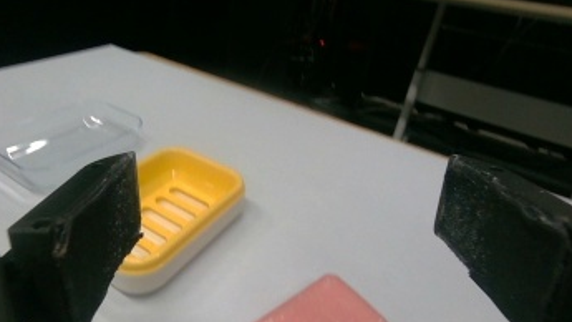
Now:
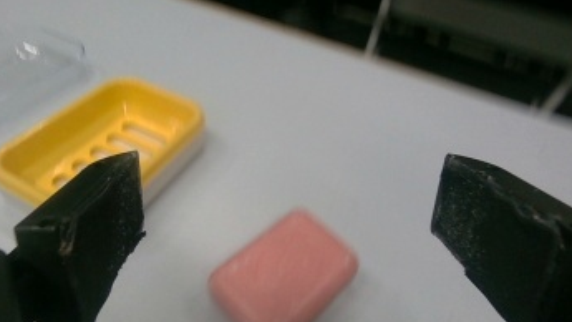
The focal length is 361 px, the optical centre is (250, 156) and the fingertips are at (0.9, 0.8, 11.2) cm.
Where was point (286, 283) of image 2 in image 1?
out of view
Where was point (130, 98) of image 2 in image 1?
[178, 166]
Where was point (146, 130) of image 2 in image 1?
[192, 194]
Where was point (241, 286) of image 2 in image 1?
out of view
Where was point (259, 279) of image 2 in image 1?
out of view
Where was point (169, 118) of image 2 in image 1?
[213, 185]
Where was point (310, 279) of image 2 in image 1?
out of view
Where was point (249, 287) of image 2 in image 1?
out of view
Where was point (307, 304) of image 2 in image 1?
out of view
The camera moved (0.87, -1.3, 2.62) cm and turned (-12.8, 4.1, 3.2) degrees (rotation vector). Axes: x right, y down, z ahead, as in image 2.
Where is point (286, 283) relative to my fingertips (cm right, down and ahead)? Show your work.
Same point in image 1: out of view, so can't triangulate
Estimated depth ≈ 18.8 cm
Right of the camera = (x − centre x) × depth ÷ focal length = (286 − 250) × 18.8 ÷ 361 = 1.9 cm
Down from the camera = (y − centre y) × depth ÷ focal length = (283 − 156) × 18.8 ÷ 361 = 6.6 cm
From the fingertips = (right, down, depth) − fingertips = (1.9, 6.6, 18.8) − (0.9, 0.8, 11.2) = (1.0, 5.8, 7.6) cm
Between the fingers? no
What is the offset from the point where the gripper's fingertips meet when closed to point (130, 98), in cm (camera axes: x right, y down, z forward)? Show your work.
Same point in image 1: (178, 166)
Lens distortion: small, but the point shifts too little to triangulate reliably
Estimated depth ≈ 29.9 cm
Right of the camera = (x − centre x) × depth ÷ focal length = (130 − 250) × 29.9 ÷ 361 = -9.9 cm
Down from the camera = (y − centre y) × depth ÷ focal length = (98 − 156) × 29.9 ÷ 361 = -4.8 cm
From the fingertips = (right, down, depth) − fingertips = (-9.9, -4.8, 29.9) − (0.9, 0.8, 11.2) = (-10.8, -5.6, 18.7) cm
Between the fingers? no
